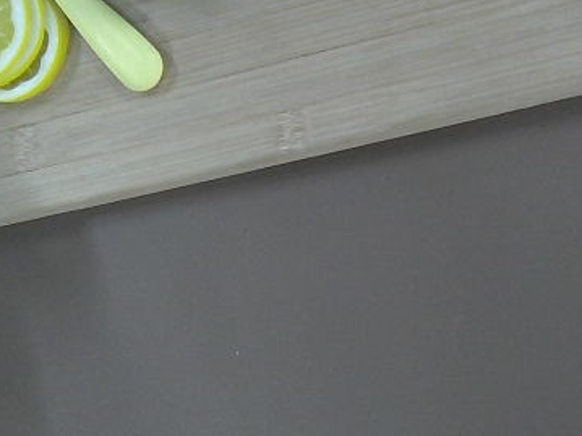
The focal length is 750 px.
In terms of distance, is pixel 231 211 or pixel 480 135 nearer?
pixel 480 135

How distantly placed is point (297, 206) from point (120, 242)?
3.57 inches

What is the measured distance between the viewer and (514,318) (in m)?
0.318

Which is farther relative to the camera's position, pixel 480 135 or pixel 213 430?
pixel 213 430

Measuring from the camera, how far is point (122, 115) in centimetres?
36.4

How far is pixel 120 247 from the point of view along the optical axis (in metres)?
0.377

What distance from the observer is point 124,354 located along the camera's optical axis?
373mm

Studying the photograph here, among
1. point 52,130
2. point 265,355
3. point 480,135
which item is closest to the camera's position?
point 480,135

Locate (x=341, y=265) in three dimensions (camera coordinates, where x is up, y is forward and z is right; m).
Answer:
(-0.021, 0.343, 0.023)

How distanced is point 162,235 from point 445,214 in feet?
0.445

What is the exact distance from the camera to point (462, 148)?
1.082 feet

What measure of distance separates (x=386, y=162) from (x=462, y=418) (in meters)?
0.119

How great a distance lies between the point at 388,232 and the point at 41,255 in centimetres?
17.6

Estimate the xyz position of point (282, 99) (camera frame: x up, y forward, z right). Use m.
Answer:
(0.052, 0.340, -0.003)

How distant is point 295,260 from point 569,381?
133 millimetres

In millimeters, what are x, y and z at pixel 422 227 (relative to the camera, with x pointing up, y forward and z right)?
(-4, 333, 58)

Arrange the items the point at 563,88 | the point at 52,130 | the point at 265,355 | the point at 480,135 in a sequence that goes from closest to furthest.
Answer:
1. the point at 563,88
2. the point at 480,135
3. the point at 265,355
4. the point at 52,130

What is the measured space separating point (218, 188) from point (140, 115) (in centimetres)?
4.8

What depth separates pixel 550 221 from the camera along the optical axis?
0.316 meters

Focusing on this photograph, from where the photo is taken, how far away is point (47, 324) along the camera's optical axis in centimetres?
38.6

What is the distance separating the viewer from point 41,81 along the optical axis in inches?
14.48

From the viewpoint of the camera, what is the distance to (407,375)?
0.330m

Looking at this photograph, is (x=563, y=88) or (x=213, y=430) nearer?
(x=563, y=88)
